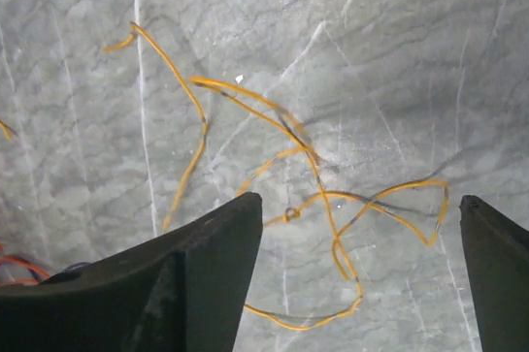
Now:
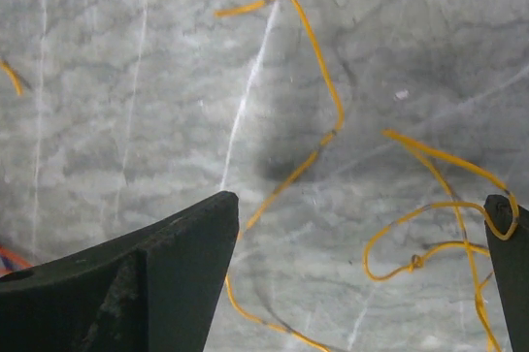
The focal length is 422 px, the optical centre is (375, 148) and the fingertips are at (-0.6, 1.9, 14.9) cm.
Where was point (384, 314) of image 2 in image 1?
[301, 273]
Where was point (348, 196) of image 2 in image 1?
[234, 170]
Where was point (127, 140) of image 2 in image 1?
[81, 158]
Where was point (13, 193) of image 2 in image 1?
[26, 218]
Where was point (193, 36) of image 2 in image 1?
[97, 70]
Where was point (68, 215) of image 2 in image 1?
[63, 228]
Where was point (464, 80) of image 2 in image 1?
[276, 55]
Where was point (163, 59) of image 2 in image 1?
[85, 92]
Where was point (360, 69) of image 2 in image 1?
[206, 66]
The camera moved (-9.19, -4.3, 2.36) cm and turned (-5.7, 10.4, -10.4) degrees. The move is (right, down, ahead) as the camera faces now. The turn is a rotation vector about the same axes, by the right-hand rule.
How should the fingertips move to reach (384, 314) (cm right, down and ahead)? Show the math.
Same point in image 1: (301, 273)
Lens distortion: small
Corrected for the turn = (301, 273) rotated by (5.7, -10.4, 10.4) degrees = (203, 211)
Parallax in x = 203 - 384 = -181 px
Pixels from centre = 203 - 375 = -172 px
Depth = (focal length × move right - pixels from centre × move ahead) / parallax = (422 × (-9.19) - (-172) × 2.36) / (-181) = (-3878.18 - (-405.92)) / (-181) = -3472.26 / (-181) = 19.2 cm
Right of the camera = (x - centre x) × depth / focal length = (384 - 375) × 19.2 / 422 = 0.4 cm
Down from the camera = (y - centre y) × depth / focal length = (314 - 148) × 19.2 / 422 = 7.6 cm
From the fingertips = (right, down, depth) - fingertips = (0.4, 7.6, 19.2) - (-0.6, 1.9, 14.9) = (1.0, 5.7, 4.3) cm
Is that point where the fingertips would close? no
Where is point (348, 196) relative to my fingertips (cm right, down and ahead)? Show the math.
Same point in image 1: (234, 170)
Lens distortion: small
Corrected for the turn = (234, 170) rotated by (5.7, -10.4, 10.4) degrees = (144, 93)
Parallax in x = 144 - 348 = -204 px
Pixels from centre = 144 - 375 = -231 px
Depth = (focal length × move right - pixels from centre × move ahead) / parallax = (422 × (-9.19) - (-231) × 2.36) / (-204) = (-3878.18 - (-545.16)) / (-204) = -3333.02 / (-204) = 16.3 cm
Right of the camera = (x - centre x) × depth / focal length = (348 - 375) × 16.3 / 422 = -1.0 cm
Down from the camera = (y - centre y) × depth / focal length = (196 - 148) × 16.3 / 422 = 1.9 cm
From the fingertips = (right, down, depth) - fingertips = (-1.0, 1.9, 16.3) - (-0.6, 1.9, 14.9) = (-0.4, 0.0, 1.4) cm
Is that point where the fingertips would close? maybe
